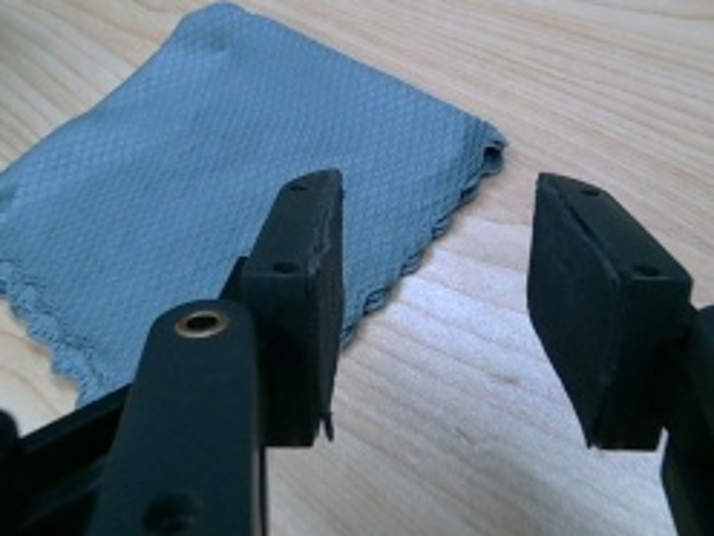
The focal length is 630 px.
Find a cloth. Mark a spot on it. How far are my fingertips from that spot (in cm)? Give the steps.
Where the fingertips would meet: pixel (437, 240), depth: about 11.2 cm
Cloth: pixel (102, 234), depth: about 18.0 cm
Forward = object depth - fingertip depth = 18.0 - 11.2 = 6.8 cm
Right of the fingertips: about -9.1 cm
Down from the fingertips: about 0.2 cm
Total distance = sqrt(forward^2 + right^2 + down^2) = sqrt(6.8^2 + (-9.1)^2 + 0.2^2) = 11.4 cm
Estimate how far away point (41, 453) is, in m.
0.062
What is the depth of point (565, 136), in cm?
18.5
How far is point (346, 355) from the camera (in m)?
0.150
